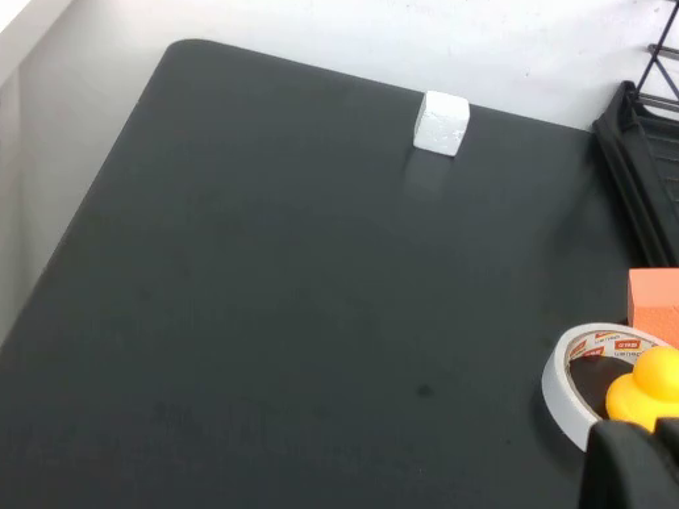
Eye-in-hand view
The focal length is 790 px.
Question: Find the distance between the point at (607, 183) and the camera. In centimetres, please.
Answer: 65.7 centimetres.

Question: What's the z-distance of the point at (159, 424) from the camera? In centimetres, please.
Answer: Somewhere near 36.6 centimetres.

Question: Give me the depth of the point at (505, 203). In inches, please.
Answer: Its depth is about 23.5 inches.

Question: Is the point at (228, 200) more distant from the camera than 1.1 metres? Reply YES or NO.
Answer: NO

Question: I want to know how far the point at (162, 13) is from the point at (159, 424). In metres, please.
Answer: My estimate is 0.448 metres.

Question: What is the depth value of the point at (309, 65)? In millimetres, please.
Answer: 718 millimetres.

